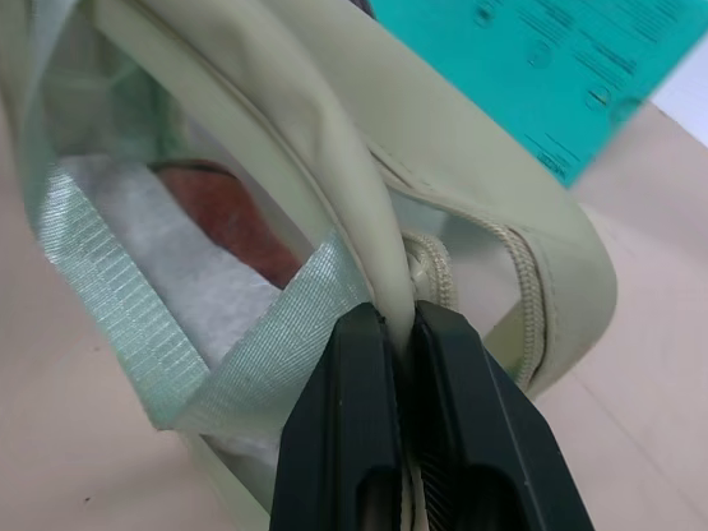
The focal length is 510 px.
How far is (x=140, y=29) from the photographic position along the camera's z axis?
11.2cm

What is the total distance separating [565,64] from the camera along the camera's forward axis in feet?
1.20

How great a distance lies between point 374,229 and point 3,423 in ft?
0.66

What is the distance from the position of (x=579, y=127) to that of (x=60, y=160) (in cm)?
35.0

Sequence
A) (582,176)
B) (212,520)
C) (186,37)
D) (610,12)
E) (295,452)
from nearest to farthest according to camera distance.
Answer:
(295,452) < (186,37) < (212,520) < (610,12) < (582,176)

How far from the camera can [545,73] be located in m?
0.38

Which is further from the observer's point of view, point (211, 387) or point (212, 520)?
point (212, 520)

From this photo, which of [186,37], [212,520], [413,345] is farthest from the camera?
[212,520]

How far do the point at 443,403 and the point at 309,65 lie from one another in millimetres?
70

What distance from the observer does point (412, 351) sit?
0.09 metres

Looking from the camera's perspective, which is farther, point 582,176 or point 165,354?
point 582,176

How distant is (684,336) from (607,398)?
0.10 m

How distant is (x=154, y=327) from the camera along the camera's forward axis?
15.6 cm

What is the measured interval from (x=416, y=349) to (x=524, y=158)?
0.211ft

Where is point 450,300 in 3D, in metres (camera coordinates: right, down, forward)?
(0.019, 0.007, 0.101)

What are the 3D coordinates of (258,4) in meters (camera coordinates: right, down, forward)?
(-0.020, -0.055, 0.105)

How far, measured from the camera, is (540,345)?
0.10 metres

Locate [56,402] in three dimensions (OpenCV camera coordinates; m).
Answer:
(-0.128, 0.059, 0.213)

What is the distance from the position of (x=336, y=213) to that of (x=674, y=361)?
33.9 cm

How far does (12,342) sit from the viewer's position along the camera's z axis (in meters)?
0.22

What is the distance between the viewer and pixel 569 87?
0.37 metres

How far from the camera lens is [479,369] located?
0.235 ft

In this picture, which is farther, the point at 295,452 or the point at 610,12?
the point at 610,12
